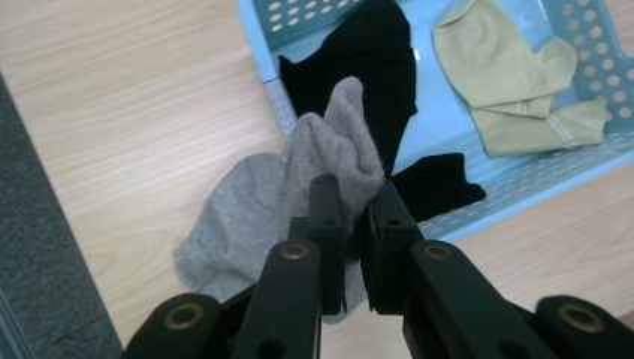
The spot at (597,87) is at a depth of 0.295 meters.
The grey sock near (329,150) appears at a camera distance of 0.103 meters.
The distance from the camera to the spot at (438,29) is 0.299 meters.
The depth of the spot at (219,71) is 0.284 meters.
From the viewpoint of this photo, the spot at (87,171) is 0.273 meters away.
